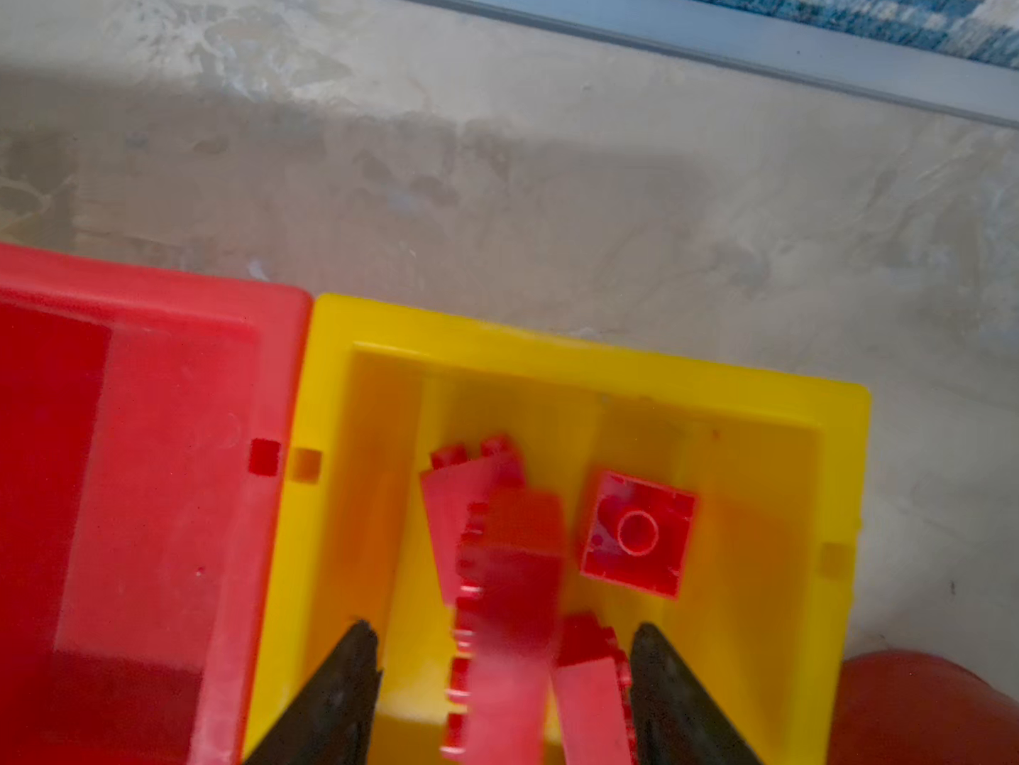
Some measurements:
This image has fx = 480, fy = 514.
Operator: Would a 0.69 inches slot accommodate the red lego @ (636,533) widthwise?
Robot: No
